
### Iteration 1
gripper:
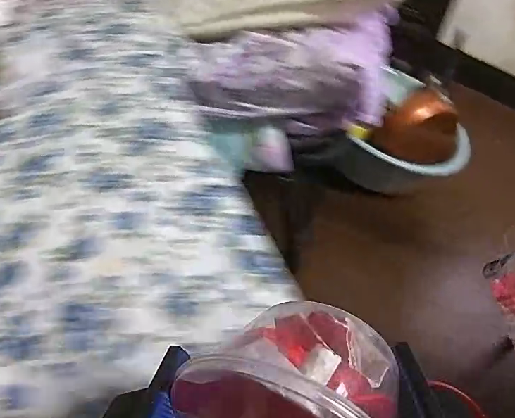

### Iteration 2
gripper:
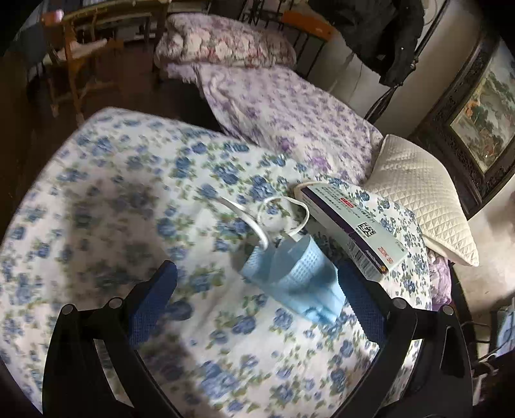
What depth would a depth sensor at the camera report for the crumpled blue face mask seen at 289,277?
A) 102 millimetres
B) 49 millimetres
A
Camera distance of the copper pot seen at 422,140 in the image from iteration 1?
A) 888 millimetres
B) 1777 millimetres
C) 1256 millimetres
A
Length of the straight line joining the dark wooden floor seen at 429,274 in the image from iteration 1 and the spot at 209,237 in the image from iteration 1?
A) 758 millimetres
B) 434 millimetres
A
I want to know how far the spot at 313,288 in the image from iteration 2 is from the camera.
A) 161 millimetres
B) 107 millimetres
B
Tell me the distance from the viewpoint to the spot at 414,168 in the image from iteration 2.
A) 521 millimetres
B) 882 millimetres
A
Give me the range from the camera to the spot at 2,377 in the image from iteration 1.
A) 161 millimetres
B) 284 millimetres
A
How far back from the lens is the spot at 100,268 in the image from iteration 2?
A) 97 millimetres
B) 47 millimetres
A
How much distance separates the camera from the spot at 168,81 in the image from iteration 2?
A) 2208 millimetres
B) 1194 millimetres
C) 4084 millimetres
B
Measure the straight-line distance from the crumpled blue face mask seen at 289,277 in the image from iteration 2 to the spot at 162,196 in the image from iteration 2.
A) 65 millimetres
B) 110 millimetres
B
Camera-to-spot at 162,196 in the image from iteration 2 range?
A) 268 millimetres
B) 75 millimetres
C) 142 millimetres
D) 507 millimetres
C
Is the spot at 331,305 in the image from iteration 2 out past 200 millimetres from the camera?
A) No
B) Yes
A
